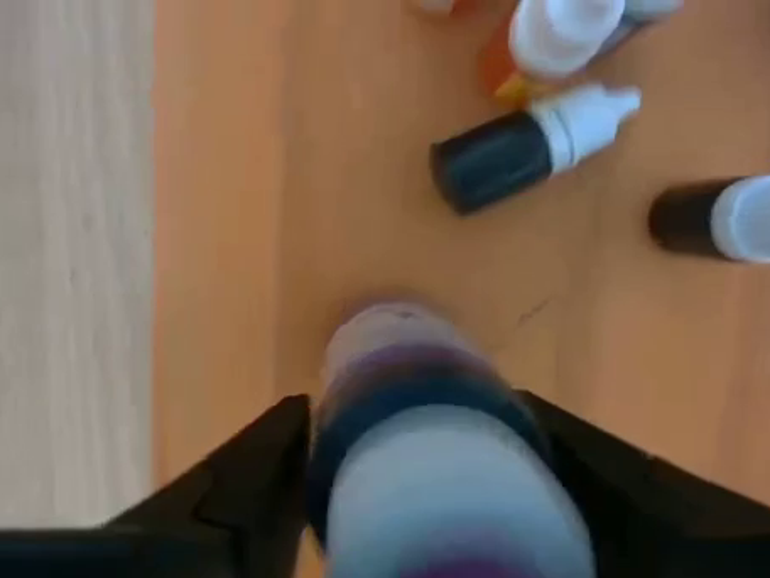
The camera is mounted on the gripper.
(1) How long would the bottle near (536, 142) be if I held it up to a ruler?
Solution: I'd guess 52 mm.
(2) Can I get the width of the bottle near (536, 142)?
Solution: 15 mm
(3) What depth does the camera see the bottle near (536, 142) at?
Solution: 122 mm.
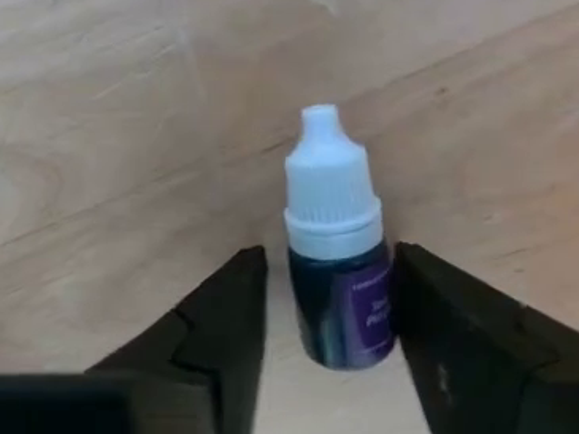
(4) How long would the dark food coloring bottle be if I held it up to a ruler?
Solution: I'd guess 50 mm.
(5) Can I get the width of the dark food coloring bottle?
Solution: 18 mm
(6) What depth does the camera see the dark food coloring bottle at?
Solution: 93 mm.
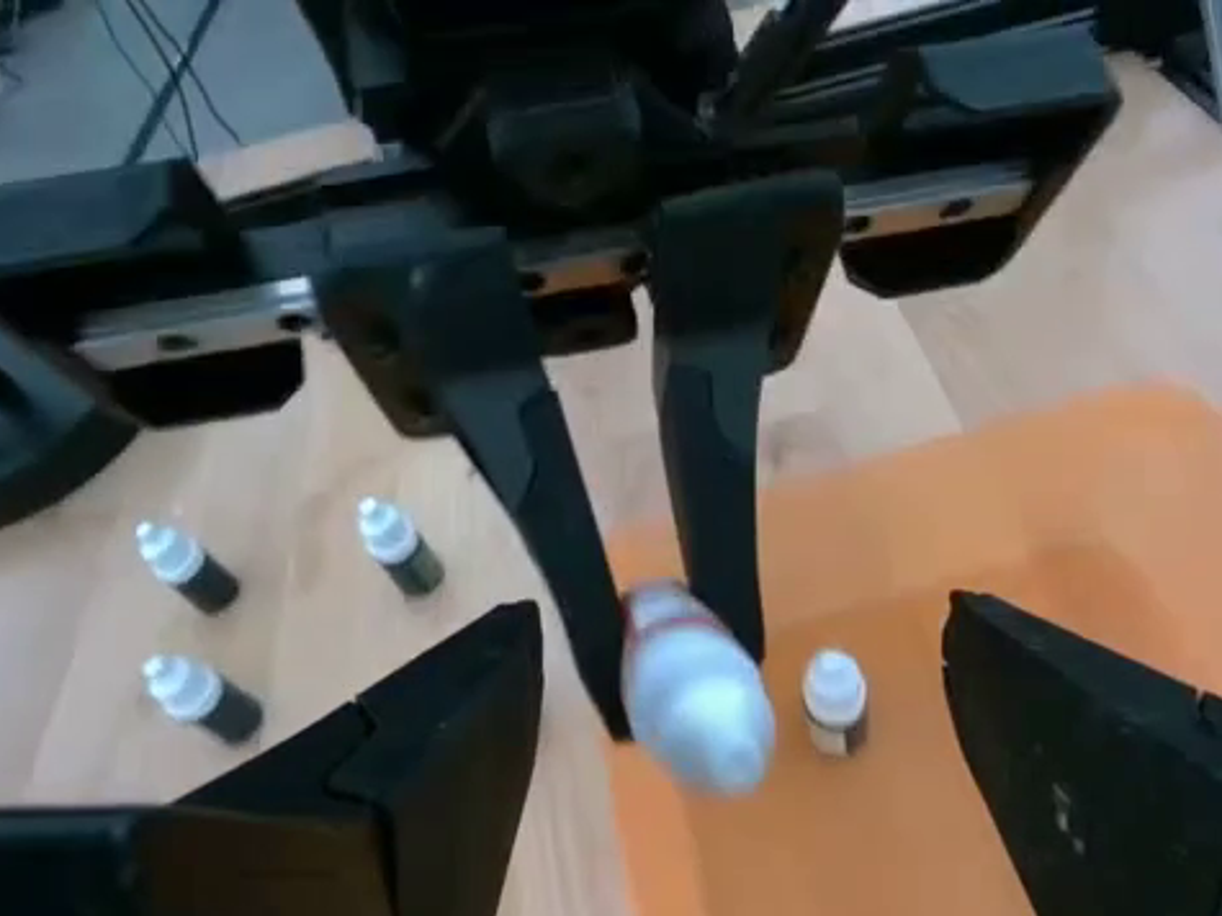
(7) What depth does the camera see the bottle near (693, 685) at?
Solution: 101 mm.
